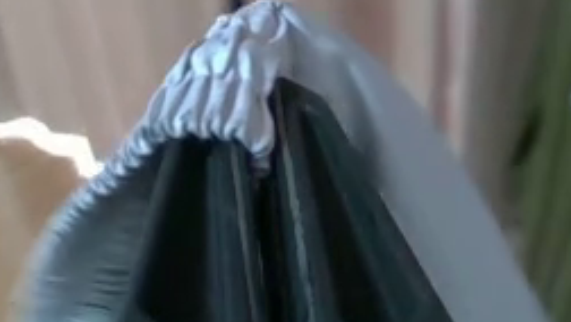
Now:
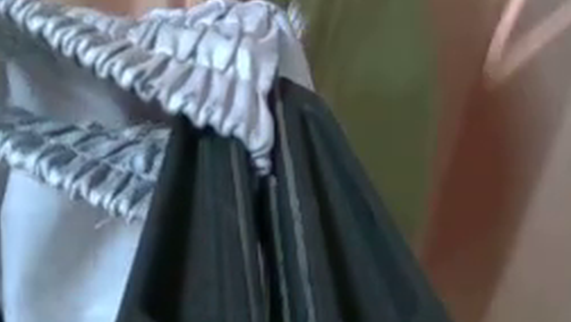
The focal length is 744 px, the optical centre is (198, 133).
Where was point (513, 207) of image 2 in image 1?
out of view
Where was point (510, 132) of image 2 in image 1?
out of view
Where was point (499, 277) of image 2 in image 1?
out of view
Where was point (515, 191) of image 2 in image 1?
out of view
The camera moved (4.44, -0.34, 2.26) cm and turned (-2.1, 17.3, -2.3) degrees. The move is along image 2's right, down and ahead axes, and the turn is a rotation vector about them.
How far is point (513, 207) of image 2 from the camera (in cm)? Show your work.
In image 1: out of view, so can't triangulate
Estimated depth ≈ 72.0 cm
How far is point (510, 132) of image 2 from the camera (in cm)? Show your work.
In image 1: out of view, so can't triangulate
Estimated depth ≈ 68.1 cm
